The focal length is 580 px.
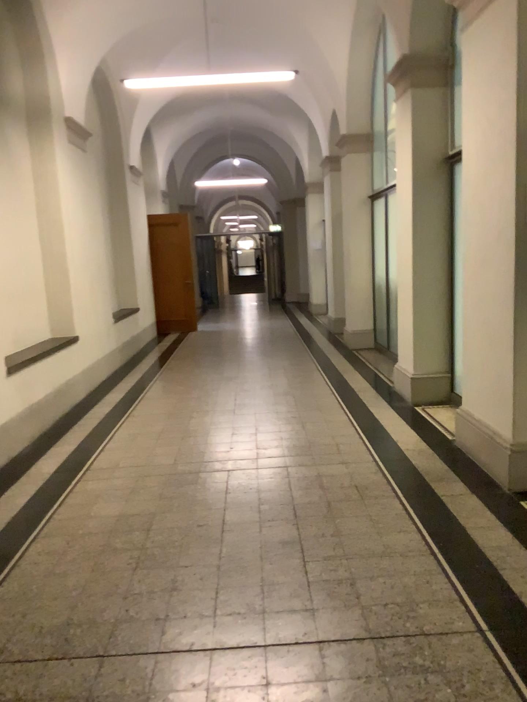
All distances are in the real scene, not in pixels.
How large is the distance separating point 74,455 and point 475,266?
10.2ft

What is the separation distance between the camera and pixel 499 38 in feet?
10.5

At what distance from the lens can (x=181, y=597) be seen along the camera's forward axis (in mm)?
2492

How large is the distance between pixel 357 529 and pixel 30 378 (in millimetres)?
3144

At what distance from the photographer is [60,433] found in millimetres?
4836

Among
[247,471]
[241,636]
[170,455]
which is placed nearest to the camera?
[241,636]

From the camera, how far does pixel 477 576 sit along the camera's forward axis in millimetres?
2516

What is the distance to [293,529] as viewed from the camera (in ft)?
10.0

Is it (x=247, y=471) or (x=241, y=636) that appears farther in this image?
(x=247, y=471)

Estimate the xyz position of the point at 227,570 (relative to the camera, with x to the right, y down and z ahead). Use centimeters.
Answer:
(-17, 102, 269)

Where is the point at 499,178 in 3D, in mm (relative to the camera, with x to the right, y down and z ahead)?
(1369, -995, 3396)

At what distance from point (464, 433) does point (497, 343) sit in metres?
0.76

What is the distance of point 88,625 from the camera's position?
7.69 feet

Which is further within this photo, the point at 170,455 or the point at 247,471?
the point at 170,455

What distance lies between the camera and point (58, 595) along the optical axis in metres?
2.56

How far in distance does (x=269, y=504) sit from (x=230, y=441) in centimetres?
119

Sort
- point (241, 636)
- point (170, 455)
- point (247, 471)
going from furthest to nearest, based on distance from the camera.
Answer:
point (170, 455), point (247, 471), point (241, 636)

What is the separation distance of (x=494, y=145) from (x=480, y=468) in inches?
77.4

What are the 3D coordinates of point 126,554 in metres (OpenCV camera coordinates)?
(-0.69, 1.02, 2.89)

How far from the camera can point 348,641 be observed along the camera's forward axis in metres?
2.16

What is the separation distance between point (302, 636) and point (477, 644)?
636 mm

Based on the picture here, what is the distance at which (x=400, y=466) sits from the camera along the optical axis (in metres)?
3.83
